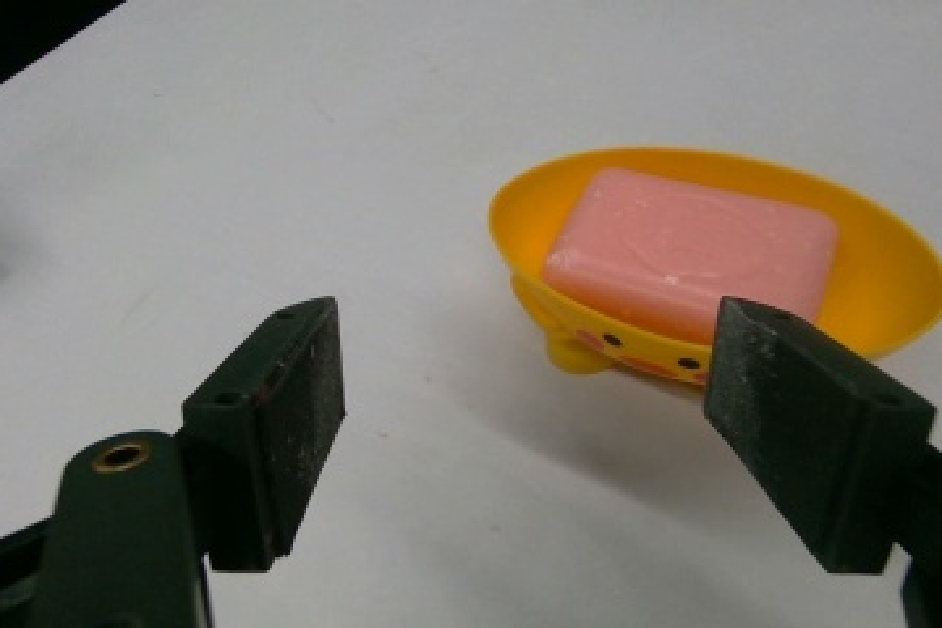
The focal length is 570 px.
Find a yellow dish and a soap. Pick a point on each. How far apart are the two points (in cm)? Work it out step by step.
Yellow dish: pixel (888, 289), depth ≈ 15.7 cm
Soap: pixel (668, 242), depth ≈ 16.5 cm
Gap across the image ≈ 6.0 cm
Depth gap = 16.5 - 15.7 = 0.8 cm
Straight-line distance = √(gap across the image² + depth gap²) = √(6.0² + 0.8²) = 6.1 cm
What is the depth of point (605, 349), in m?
0.166
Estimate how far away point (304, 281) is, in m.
0.264
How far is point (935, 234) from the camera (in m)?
0.217
